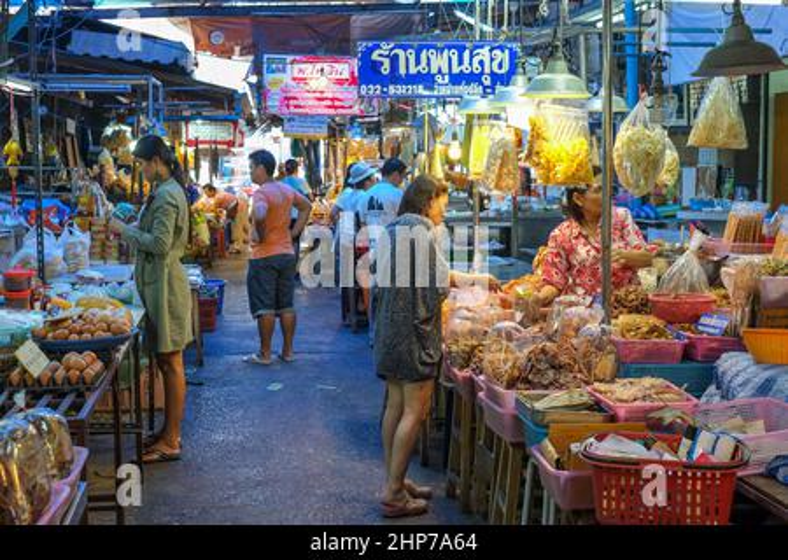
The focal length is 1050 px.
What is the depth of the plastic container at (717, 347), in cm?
563.7
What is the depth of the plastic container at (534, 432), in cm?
460.0
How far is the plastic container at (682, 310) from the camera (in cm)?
609.4
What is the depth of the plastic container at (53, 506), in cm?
327.7
